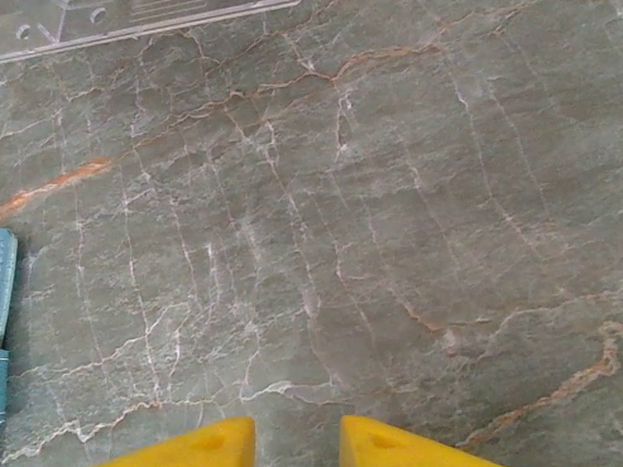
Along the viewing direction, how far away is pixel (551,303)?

I'd estimate 0.113 m.

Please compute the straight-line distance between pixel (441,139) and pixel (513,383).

~0.064 m

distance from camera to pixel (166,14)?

Pixel (166,14) sits about 0.178 m away.

